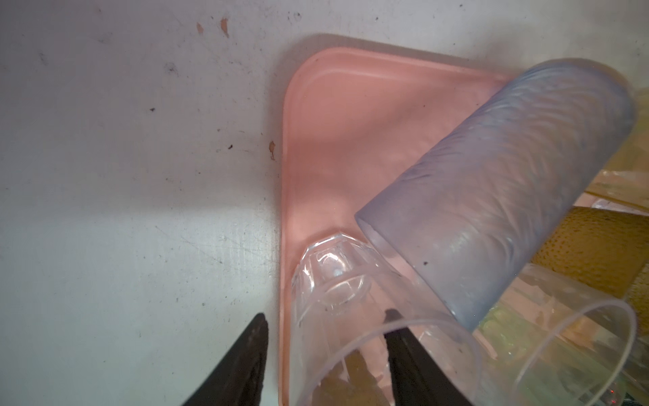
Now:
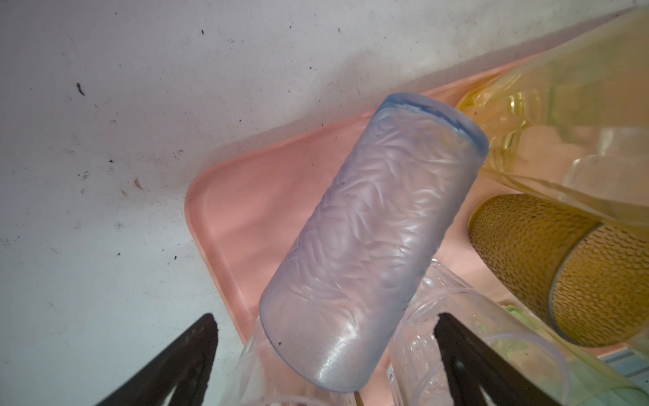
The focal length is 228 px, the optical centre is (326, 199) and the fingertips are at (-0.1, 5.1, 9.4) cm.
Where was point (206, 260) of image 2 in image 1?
[284, 161]
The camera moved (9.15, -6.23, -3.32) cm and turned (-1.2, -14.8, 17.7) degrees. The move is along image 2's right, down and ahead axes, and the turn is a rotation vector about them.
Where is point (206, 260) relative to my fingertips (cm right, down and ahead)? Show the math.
Match in image 1: (284, 161)
Lens distortion: small
Without the rotation = (284, 161) rotated by (1.2, 14.8, -17.7) degrees = (332, 162)
Parallax in x = 332 − 206 = 126 px
Pixels from centre = 332 − 326 = 6 px
Depth = (focal length × move right − pixels from centre × move ahead) / parallax = (228 × 9.15 − 6 × (-3.32)) / 126 = (2086.2 − (-19.92)) / 126 = 2106.12 / 126 = 16.7 cm
Right of the camera ≈ -8.8 cm
Down from the camera ≈ 4.2 cm
Offset = (right, down, depth) − fingertips = (-8.8, 4.2, 16.7) − (-0.1, 5.1, 9.4) = (-8.7, -0.9, 7.3) cm
Between the fingers? no
